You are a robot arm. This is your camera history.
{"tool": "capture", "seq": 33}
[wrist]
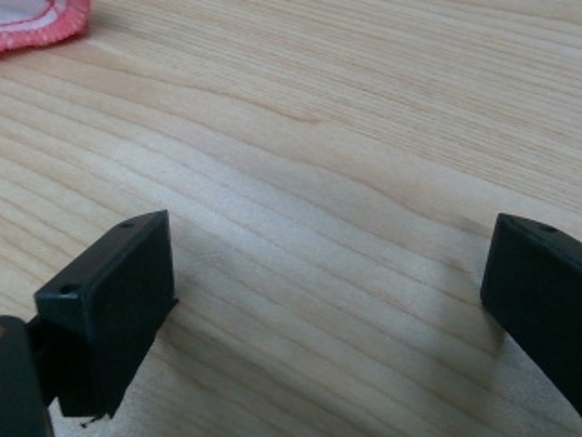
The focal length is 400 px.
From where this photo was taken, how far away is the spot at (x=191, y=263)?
The spot at (x=191, y=263) sits about 10.5 cm away.

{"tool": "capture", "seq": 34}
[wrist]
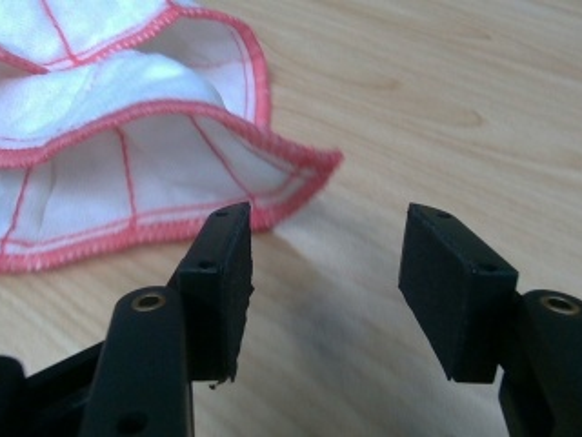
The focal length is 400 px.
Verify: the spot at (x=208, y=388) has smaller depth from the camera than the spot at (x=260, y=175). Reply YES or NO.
YES.

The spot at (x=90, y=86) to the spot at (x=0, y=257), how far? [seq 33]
Straight line: 6.4 cm.

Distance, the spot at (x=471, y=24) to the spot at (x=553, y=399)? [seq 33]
My estimate is 13.0 cm.

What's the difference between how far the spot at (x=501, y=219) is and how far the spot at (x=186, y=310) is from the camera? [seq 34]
By about 7.8 cm.

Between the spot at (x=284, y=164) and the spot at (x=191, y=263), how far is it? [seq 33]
It's about 4.0 cm.

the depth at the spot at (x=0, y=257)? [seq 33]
Around 10.5 cm.

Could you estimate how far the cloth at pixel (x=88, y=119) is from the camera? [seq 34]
Its depth is about 12.2 cm.

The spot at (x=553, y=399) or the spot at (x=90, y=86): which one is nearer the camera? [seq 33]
The spot at (x=553, y=399), it seems.

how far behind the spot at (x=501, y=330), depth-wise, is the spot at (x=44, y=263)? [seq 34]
Approximately 6.6 cm.

